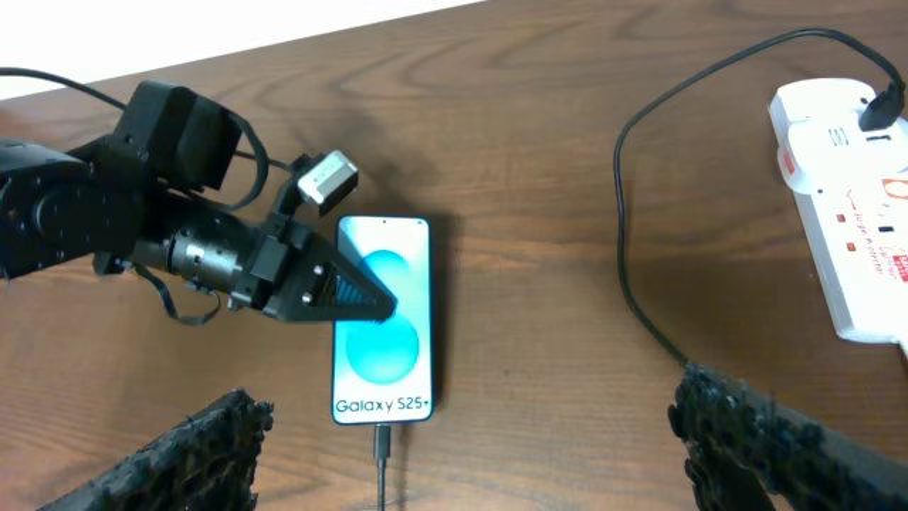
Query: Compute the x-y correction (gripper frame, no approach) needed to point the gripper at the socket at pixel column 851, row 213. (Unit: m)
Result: Right by 0.277 m and down by 0.035 m.
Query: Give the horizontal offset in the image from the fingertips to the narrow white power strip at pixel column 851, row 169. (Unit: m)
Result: Right by 0.260 m.
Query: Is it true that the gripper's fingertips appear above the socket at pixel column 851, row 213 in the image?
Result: No.
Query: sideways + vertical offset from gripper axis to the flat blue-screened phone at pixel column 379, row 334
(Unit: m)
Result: Left by 0.054 m and down by 0.128 m.
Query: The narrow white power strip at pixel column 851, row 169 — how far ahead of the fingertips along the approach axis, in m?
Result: About 0.223 m.
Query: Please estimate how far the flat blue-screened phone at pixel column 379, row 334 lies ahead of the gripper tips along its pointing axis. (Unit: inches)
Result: About 8.5 in.
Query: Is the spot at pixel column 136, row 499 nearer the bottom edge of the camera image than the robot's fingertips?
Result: Yes.
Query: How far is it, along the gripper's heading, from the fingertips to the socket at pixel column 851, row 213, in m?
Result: About 0.229 m.
